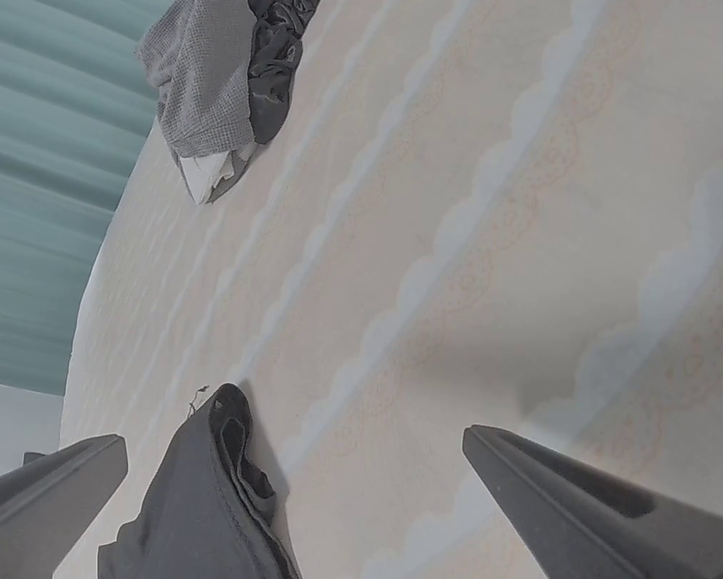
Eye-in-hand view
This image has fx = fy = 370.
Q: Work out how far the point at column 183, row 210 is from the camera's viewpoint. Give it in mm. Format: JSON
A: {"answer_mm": 433}
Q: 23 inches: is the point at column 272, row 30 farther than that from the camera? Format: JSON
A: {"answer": false}
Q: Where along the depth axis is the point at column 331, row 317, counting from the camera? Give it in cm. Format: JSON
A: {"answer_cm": 19.2}
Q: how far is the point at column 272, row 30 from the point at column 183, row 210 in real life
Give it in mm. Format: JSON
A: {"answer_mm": 252}
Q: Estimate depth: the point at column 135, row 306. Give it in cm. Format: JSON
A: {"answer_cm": 50.9}
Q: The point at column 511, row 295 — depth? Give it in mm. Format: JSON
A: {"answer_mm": 129}
